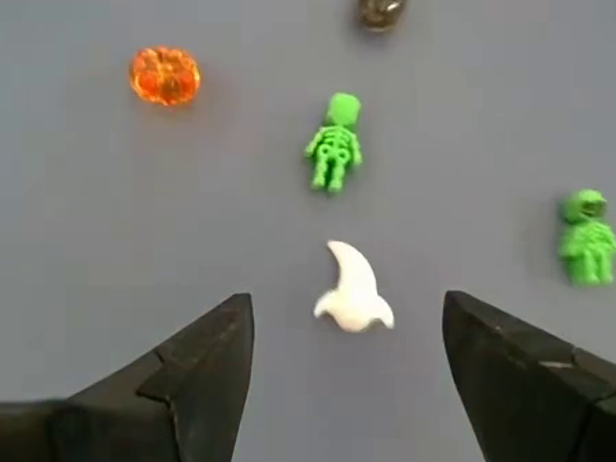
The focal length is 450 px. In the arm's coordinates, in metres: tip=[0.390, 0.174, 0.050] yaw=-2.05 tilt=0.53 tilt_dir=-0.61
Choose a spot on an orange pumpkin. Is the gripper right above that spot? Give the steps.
Orange pumpkin: at (166, 76)
Going straight down, the gripper lands at: (321, 322)
Error right in the image ≈ -0.054 m
Error up in the image ≈ 0.081 m
Image right, in the arm's axes = (cos(yaw), sin(yaw)) = (cos(-2.05), sin(-2.05)) = (-0.461, -0.887)
Image up, in the arm's axes = (-sin(yaw), cos(yaw)) = (0.887, -0.461)
Move = error right × image right + error up × image up = -0.054 × (-0.461, -0.887) + 0.081 × (0.887, -0.461) = (0.097, 0.011) m
Goal = tip + move = (0.390, 0.174) + (0.097, 0.011) = (0.487, 0.185) m
Distance to move = √(0.097² + 0.011²) = 0.098 m
Lined up (within 0.02 m)? 0.098 ≥ 0.02, so no
